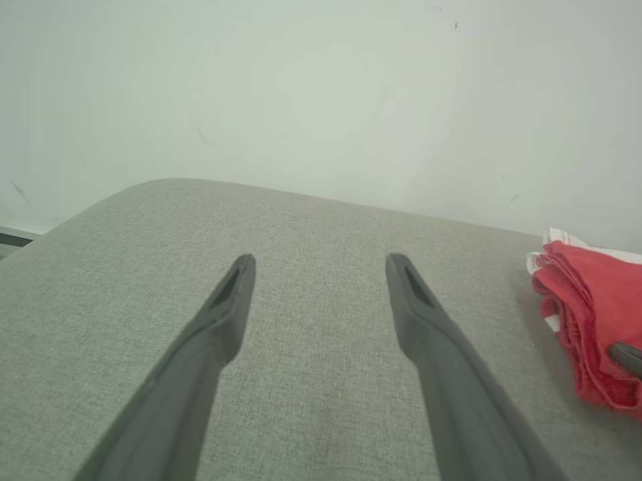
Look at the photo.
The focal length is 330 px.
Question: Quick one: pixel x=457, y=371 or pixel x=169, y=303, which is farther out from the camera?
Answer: pixel x=169, y=303

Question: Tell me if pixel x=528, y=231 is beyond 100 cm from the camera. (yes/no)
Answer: no

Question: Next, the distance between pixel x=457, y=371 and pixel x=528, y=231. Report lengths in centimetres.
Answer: 67.0 cm

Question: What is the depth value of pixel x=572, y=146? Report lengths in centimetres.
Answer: 54.7 cm

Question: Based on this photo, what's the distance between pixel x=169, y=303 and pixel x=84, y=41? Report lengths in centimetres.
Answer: 56.9 cm

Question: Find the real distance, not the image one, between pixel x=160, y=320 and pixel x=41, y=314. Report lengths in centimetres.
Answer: 9.2 cm

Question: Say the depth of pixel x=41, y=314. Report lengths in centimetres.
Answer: 23.0 cm

